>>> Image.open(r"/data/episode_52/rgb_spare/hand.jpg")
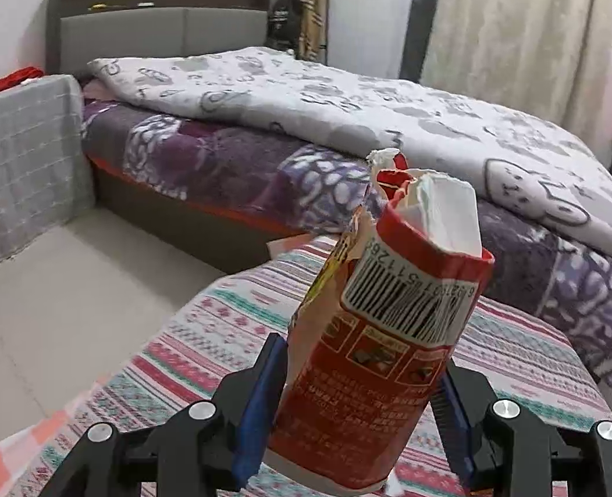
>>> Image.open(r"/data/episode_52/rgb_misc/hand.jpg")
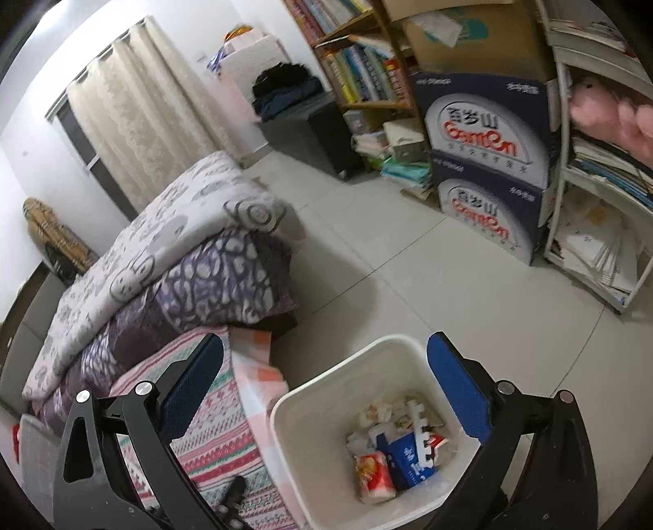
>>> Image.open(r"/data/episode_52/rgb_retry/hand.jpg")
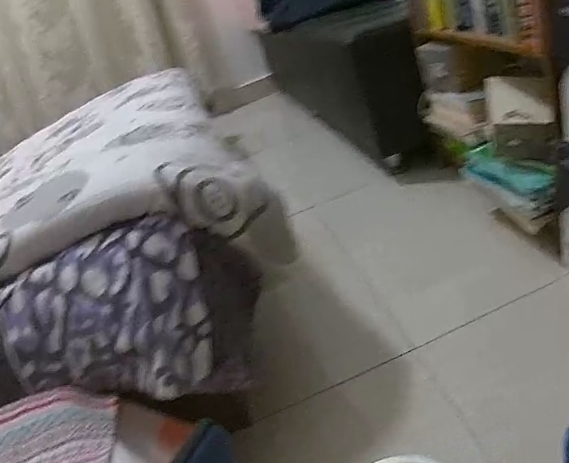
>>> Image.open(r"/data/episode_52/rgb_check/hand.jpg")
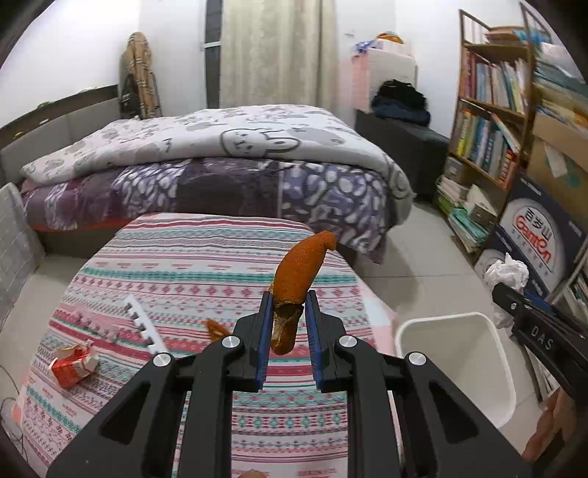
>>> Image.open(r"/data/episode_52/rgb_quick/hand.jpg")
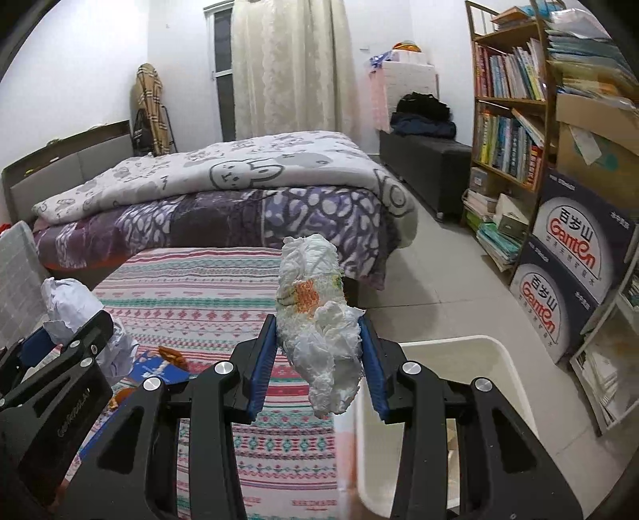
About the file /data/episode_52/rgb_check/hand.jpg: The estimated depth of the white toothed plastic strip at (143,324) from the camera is 10.5 inches.
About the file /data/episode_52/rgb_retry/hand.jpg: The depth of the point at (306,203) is 50.9 inches.
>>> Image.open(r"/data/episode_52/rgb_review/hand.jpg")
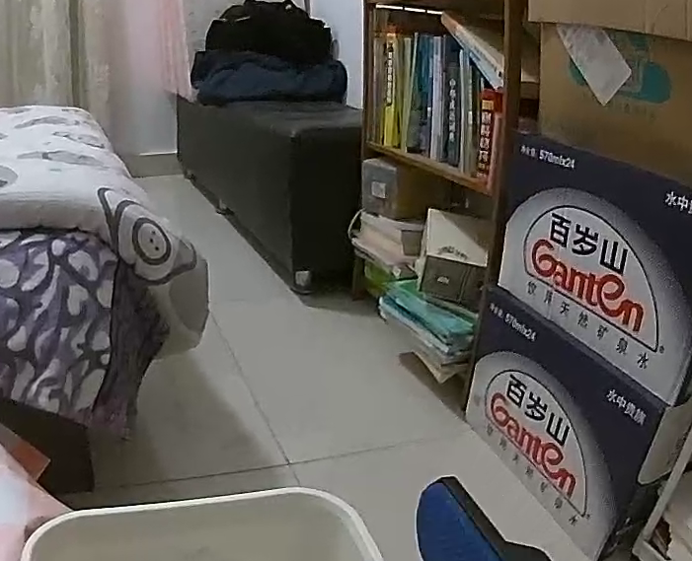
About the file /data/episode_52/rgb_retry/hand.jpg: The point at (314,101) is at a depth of 67.3 inches.
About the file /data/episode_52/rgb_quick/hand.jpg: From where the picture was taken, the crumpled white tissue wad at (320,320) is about 4.2 inches away.
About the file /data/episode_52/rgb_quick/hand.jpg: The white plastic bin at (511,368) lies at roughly 9.3 inches from the camera.
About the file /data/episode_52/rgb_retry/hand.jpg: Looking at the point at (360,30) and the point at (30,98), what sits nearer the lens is the point at (360,30).
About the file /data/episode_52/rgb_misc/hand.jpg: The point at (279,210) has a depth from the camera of 23.2 inches.
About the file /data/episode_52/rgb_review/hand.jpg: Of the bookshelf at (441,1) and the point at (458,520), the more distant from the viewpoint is the bookshelf at (441,1).
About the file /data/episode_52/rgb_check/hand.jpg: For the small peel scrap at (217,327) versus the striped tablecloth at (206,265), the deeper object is the striped tablecloth.
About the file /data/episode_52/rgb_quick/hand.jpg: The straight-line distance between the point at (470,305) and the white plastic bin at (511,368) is 20.4 inches.
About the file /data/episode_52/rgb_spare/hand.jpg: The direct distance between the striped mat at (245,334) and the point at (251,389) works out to 14.0 inches.
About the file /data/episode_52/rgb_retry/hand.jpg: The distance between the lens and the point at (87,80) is 91.9 inches.
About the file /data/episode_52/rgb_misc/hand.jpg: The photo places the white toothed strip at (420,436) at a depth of 13.8 inches.
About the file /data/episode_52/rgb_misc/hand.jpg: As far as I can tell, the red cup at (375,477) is 12.4 inches from the camera.
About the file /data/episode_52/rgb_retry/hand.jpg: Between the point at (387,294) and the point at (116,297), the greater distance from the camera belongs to the point at (387,294).
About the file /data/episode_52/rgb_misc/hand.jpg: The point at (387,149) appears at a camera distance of 35.2 inches.
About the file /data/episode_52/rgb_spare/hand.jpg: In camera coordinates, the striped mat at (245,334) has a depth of 16.9 inches.
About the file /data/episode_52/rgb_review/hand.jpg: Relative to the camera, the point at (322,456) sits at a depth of 34.7 inches.
